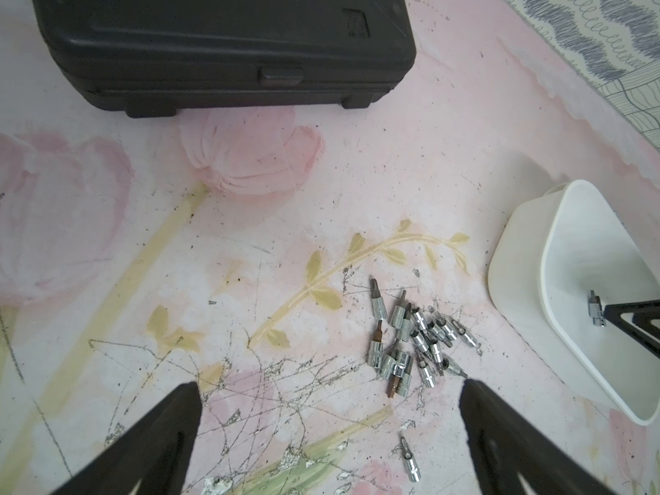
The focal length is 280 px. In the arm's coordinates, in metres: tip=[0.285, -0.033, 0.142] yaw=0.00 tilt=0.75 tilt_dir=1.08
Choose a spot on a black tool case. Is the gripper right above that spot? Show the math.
Black tool case: pixel (149, 57)
Spot straight below the gripper: (264, 343)
Offset right in the picture ≈ -0.075 m
Offset up in the picture ≈ 0.146 m
Picture right, in the arm's axes = (cos(yaw), sin(yaw)) = (cos(0.00), sin(0.00)) = (1.000, 0.000)
Picture up, in the arm's axes = (-sin(yaw), cos(yaw)) = (0.000, 1.000)
Move = offset right × picture right + offset up × picture up = -0.075 × (1.000, 0.000) + 0.146 × (0.000, 1.000) = (-0.075, 0.146) m
Goal = tip + move = (0.285, -0.033) + (-0.075, 0.146) = (0.210, 0.113) m
Distance to move = √((-0.075)² + 0.146²) = 0.164 m
Lined up (within 0.02 m)? 0.164 ≥ 0.02, so no
